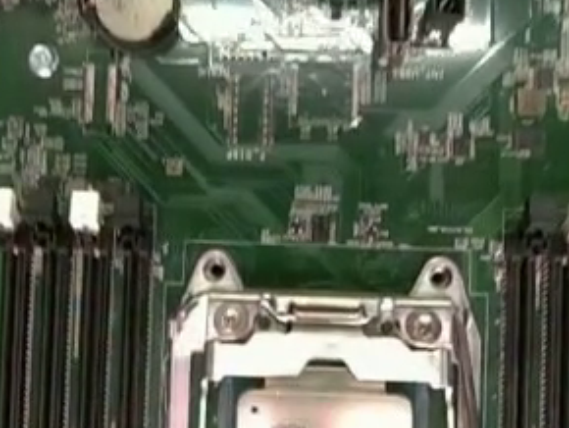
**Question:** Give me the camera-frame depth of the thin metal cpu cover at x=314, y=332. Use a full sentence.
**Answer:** The camera sees the thin metal cpu cover at x=314, y=332 at a depth of 18.6 cm.

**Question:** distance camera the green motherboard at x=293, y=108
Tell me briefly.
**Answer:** The depth of the green motherboard at x=293, y=108 is 19.8 cm.

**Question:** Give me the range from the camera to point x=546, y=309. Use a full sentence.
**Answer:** Relative to the camera, point x=546, y=309 sits at a depth of 19.0 cm.

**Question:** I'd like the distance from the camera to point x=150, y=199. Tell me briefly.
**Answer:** Point x=150, y=199 has a depth from the camera of 19.6 cm.

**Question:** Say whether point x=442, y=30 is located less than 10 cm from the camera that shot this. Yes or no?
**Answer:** no

